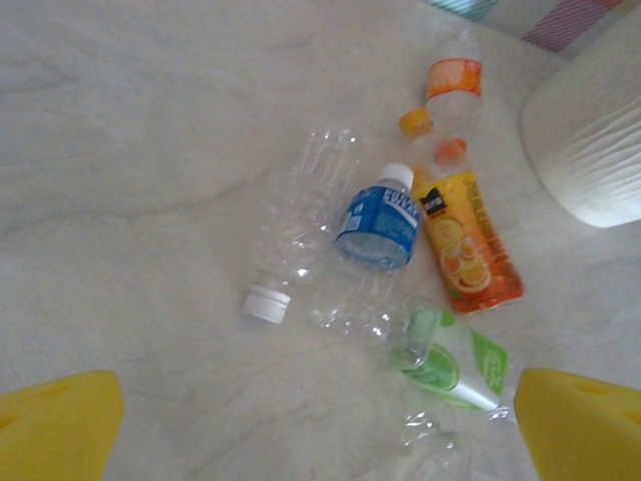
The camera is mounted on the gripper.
To close the sideways distance to the orange juice bottle @ (466, 246), should the arm shift right or left as seen by the wrist camera?
Answer:
Right.
If the image is split into two equal columns numbered 0 and 1 from the left, which holds the orange juice bottle @ (466, 246), column 0 or column 1?
Answer:
Column 1.
